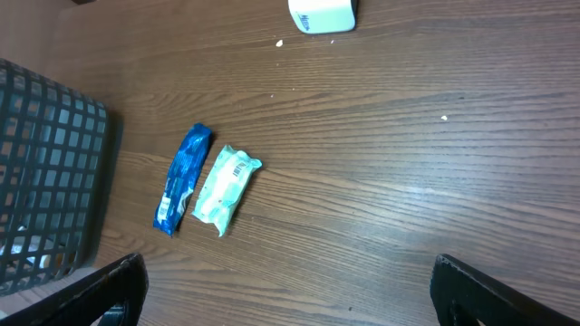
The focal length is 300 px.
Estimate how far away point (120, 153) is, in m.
0.613
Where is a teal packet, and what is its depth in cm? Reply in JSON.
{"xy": [236, 166], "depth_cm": 44.1}
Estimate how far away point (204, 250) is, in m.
0.480
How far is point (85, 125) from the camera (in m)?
0.535
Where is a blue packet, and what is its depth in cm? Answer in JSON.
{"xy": [184, 171], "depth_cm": 49.3}
